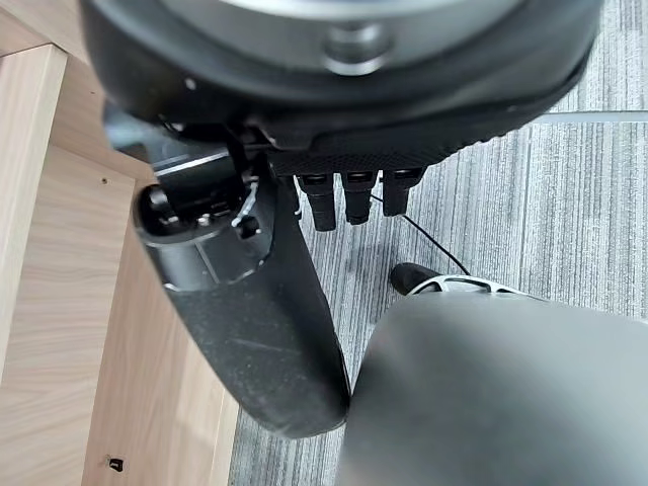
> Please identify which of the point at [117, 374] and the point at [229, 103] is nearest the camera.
The point at [229, 103]
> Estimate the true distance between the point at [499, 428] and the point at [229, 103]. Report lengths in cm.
Roughly 9.2 cm
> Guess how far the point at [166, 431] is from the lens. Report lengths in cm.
Roughly 58.1 cm
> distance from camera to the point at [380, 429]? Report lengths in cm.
Roughly 8.9 cm
